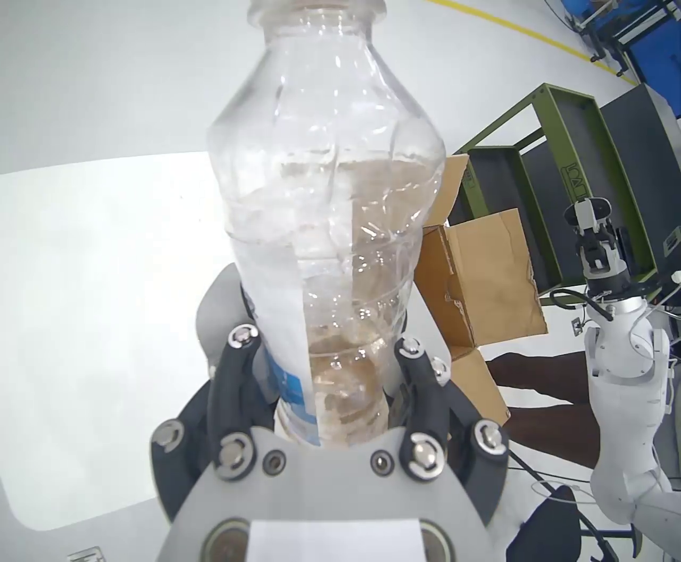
What depth would a depth sensor at the camera report for the surface at (591, 200) in meters? 0.367
Less than 2 m between the lens and the surface at (545, 230)? yes
closest to cam between the surface at (569, 427) and the surface at (152, 40)? surface at (569, 427)
Compare the surface at (72, 139) with the surface at (84, 436): which one is closer to the camera? surface at (84, 436)
camera to the surface at (104, 503) distance pls
Give it in meters. 0.365
